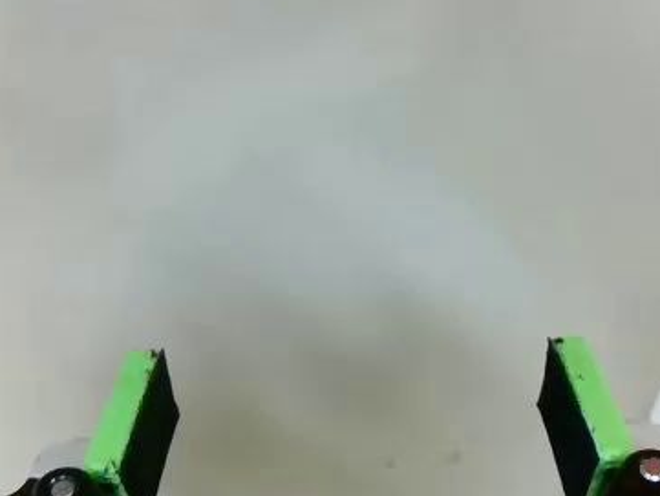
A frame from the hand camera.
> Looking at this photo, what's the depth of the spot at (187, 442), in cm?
~24.5 cm
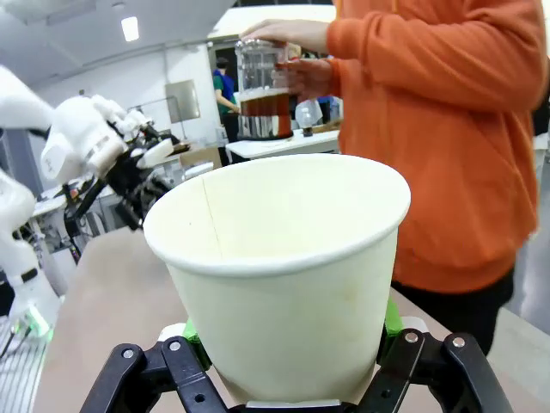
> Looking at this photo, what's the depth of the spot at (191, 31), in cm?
~477.3 cm
